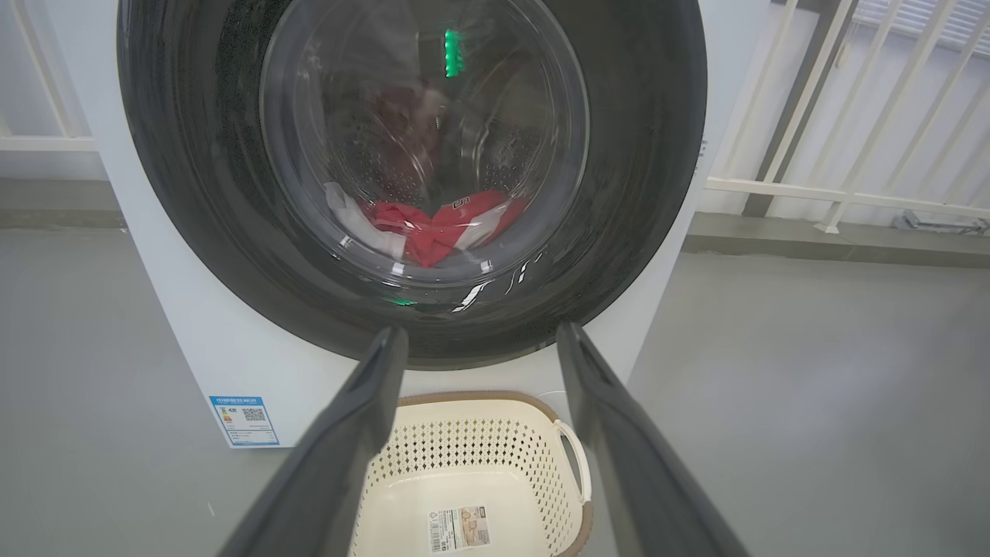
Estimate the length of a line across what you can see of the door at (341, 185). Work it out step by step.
Physical size ≈ 47.2 cm
Edges: (151, 185), (688, 185)
Size in pixels = 688 - 151 = 537 px
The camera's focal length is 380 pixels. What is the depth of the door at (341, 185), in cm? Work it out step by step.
Depth = focal length × physical size / size in pixels = 380 × 47.2 / 537 = 33.4 cm
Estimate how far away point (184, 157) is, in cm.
29.6
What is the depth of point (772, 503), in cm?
61.6
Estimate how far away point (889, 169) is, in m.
1.282
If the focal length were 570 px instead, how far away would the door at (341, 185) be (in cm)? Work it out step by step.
Depth = focal length × physical size / size in pixels = 570 × 47.2 / 537 = 50.1 cm
